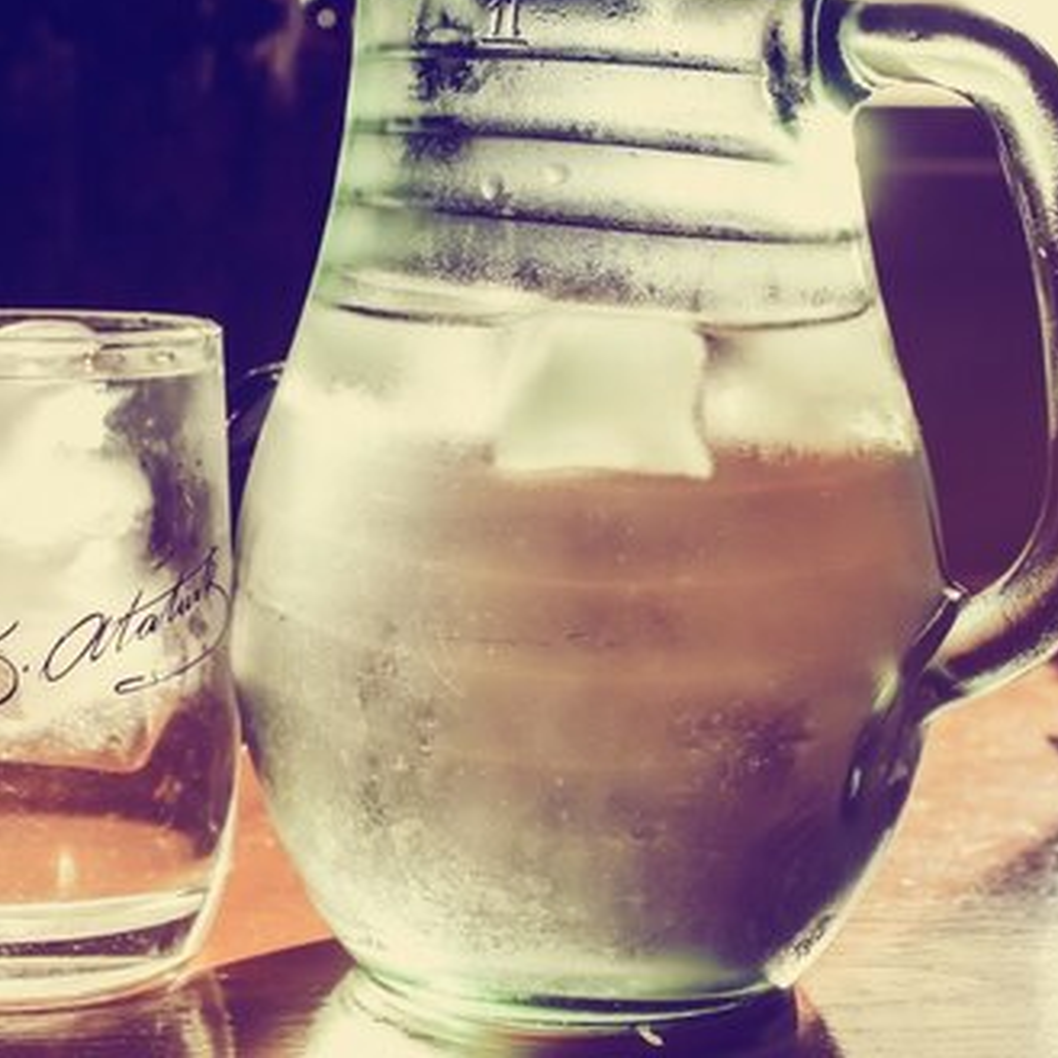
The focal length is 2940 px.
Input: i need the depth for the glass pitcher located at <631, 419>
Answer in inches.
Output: Roughly 18.0 inches
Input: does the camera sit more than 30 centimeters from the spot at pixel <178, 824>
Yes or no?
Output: Yes
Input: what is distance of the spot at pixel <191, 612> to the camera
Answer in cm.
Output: Roughly 50.7 centimeters
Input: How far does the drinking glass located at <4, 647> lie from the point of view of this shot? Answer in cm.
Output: Roughly 49.1 centimeters
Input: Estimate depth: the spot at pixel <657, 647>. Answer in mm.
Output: Roughly 450 millimeters
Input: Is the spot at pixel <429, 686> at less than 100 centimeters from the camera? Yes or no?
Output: Yes
